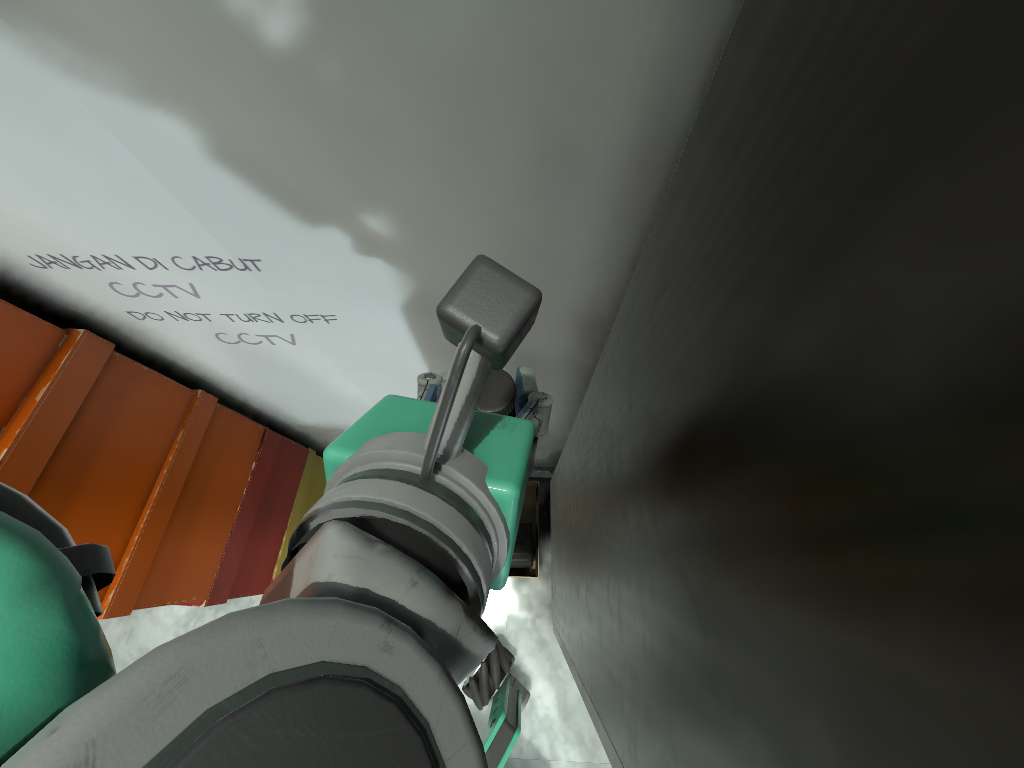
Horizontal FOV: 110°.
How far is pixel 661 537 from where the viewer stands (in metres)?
0.19

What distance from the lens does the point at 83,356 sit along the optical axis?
34.7cm

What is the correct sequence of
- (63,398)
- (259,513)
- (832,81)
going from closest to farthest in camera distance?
(832,81), (63,398), (259,513)

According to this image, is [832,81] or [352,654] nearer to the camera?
[352,654]

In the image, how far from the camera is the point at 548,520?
3.020ft

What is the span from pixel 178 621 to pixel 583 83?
4.141 feet

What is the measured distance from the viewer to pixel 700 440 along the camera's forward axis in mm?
152

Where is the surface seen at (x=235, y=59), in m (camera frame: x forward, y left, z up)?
(0.166, 0.127, 0.149)

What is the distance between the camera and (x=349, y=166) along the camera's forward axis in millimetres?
210

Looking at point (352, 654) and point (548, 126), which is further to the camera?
point (548, 126)

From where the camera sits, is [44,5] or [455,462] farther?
[44,5]

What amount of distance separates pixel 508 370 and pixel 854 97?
36.5 cm

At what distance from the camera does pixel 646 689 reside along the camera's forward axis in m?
0.21

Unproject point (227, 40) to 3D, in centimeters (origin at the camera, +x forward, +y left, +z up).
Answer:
(16.0, 12.6, 15.2)

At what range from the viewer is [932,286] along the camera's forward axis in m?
0.07

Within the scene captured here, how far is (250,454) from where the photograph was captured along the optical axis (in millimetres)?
566

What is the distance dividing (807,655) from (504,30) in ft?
0.79

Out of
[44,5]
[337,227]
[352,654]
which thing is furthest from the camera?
[337,227]

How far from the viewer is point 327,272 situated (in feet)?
0.96

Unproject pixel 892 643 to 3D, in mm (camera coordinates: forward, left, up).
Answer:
(72, -76, -52)

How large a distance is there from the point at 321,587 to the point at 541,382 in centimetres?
39.6

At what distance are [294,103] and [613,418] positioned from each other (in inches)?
11.15

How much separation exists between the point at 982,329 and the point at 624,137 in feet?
0.59
